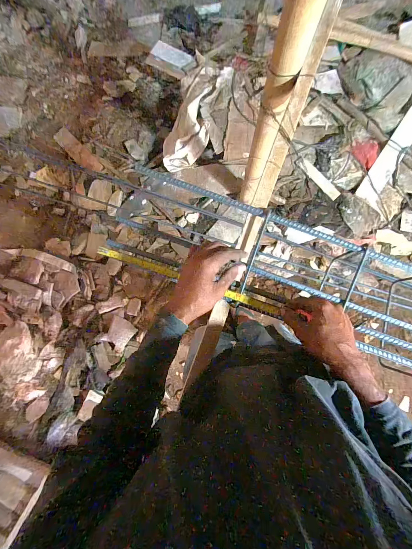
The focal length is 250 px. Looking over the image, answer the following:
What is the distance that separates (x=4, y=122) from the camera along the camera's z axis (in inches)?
60.30

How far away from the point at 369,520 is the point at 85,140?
1.887m

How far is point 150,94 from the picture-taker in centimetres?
153.5

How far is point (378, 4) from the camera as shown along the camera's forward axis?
1.273m

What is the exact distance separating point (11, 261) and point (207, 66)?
1483mm

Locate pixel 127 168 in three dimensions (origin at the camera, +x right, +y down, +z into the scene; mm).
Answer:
(-470, -631, 1515)

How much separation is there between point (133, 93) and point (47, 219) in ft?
3.028

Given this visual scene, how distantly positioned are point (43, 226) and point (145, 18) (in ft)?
4.605

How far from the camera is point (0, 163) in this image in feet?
4.920

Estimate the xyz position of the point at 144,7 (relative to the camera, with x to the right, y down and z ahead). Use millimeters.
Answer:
(-372, -1619, 1536)

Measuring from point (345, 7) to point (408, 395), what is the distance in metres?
1.936

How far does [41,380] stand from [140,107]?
1642mm

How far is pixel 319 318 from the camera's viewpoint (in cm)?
40.5

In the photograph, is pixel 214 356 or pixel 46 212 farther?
pixel 46 212

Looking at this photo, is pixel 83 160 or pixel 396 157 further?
pixel 83 160

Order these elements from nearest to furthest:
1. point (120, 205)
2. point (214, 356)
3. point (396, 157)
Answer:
point (214, 356) < point (396, 157) < point (120, 205)

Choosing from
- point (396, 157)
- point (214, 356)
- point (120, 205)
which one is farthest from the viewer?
point (120, 205)

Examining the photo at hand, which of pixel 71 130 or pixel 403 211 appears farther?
pixel 71 130

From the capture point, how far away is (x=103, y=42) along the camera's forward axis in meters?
1.577

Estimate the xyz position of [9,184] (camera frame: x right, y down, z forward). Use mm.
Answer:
(-1163, -532, 1498)

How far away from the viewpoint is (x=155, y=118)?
1526mm

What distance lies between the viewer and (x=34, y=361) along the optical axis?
4.367 feet

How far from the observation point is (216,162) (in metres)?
1.332
